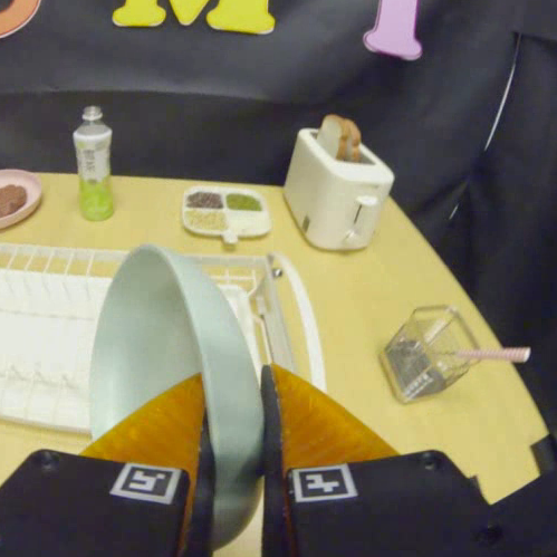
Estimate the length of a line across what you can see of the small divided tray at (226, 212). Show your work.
Real size ~ 16.9 cm
Edges: (180, 211), (271, 219)
Apparent size = sqrt((271 - 180)**2 + (219 - 211)**2) = 91 px
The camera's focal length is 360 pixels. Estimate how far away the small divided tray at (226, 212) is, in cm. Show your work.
Depth = focal length * real size / apparent size = 360 * 16.9 / 91 = 66.9 cm
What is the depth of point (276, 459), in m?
0.078
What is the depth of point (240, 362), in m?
0.118
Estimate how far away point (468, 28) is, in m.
0.687
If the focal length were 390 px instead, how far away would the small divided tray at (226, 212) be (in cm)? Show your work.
Depth = focal length * real size / apparent size = 390 * 16.9 / 91 = 72.4 cm
